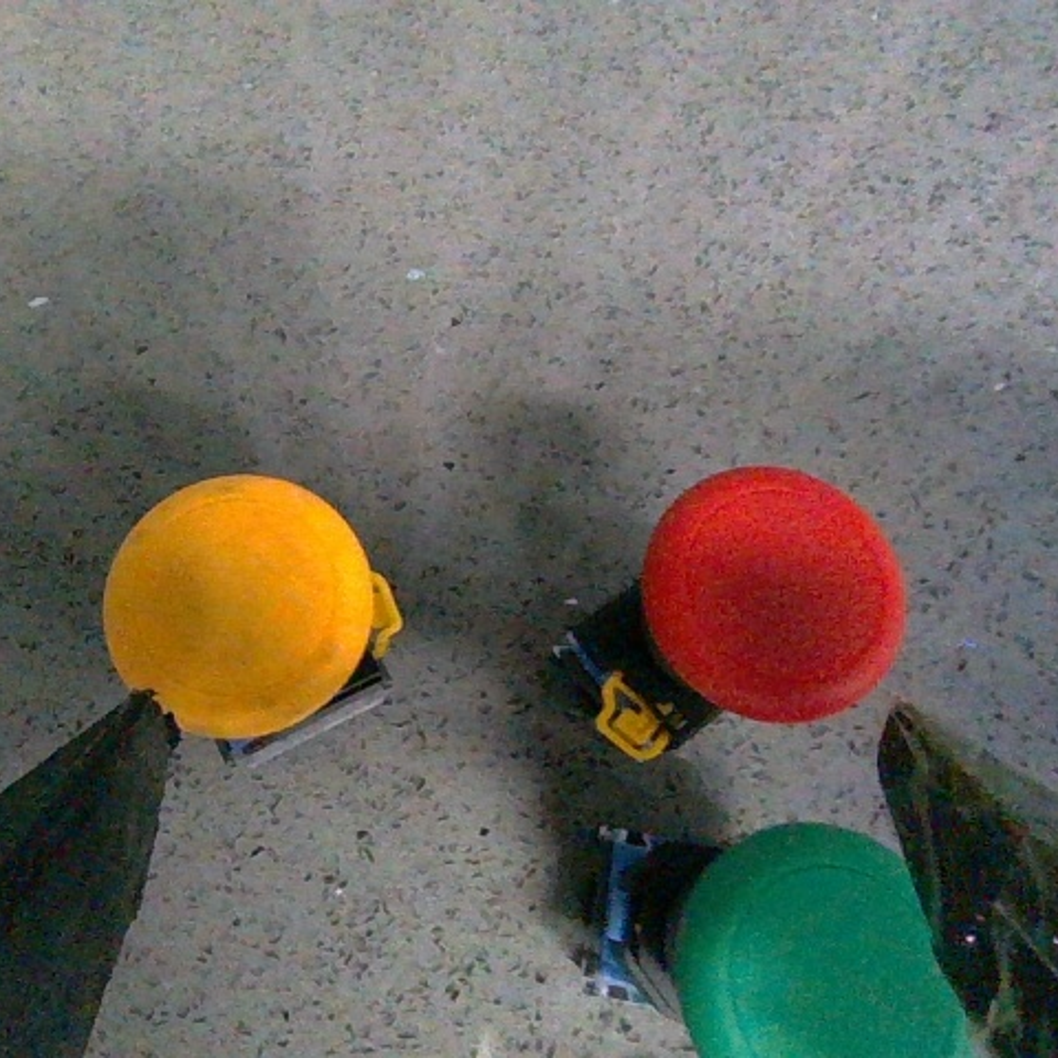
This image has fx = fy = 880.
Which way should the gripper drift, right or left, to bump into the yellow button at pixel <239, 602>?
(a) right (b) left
(b)

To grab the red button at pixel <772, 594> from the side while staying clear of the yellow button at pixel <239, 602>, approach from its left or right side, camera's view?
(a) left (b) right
(b)

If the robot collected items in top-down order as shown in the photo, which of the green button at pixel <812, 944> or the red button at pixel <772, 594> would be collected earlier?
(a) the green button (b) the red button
(b)

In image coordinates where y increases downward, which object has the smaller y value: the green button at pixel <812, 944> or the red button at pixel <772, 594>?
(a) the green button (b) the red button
(b)

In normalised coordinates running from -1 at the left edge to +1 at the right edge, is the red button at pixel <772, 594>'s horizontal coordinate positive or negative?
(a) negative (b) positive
(b)

